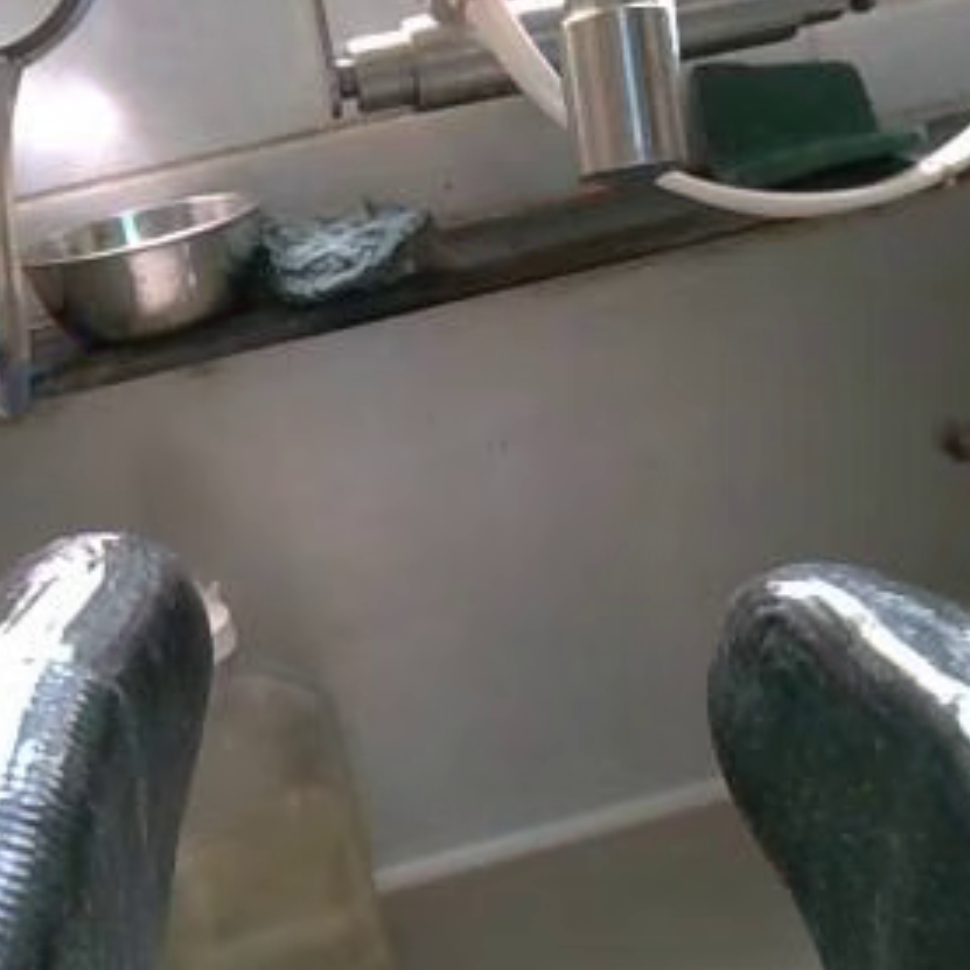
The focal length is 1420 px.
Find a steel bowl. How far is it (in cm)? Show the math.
Location: (148, 271)
Opposite edges: (43, 298), (257, 245)
Size in the image = √((257 - 43)² + (298 - 245)²) = 220 px
True size ≈ 7.5 cm
Depth = focal length × true size / size in the image = 1420 × 7.5 / 220 = 48.4 cm
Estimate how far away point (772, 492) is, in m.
0.541
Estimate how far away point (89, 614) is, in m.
0.085
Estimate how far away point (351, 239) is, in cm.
48.5
